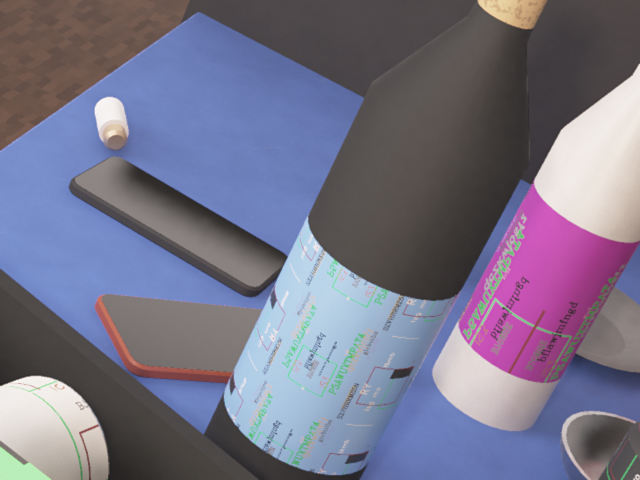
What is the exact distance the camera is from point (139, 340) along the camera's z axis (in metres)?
0.99

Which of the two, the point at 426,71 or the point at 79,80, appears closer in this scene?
the point at 426,71

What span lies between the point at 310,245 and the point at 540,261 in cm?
23.5

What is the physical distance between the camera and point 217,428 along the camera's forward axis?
3.008ft

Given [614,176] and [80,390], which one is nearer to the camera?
[80,390]

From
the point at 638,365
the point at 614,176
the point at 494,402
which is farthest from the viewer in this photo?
the point at 638,365

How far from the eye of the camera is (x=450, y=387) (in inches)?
43.35

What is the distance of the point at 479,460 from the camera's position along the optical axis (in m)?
1.05

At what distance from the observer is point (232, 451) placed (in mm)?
904

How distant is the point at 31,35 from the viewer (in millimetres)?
2854

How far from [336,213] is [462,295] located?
41.2 centimetres

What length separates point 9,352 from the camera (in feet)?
2.82

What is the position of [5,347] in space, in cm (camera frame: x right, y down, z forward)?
(-15.8, 5.4, 86.0)

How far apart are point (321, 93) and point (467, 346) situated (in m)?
0.43

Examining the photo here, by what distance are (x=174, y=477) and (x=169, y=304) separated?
240 millimetres

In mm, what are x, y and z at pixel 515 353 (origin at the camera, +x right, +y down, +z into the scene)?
(123, 71, 1072)

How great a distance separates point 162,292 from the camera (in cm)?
106.9
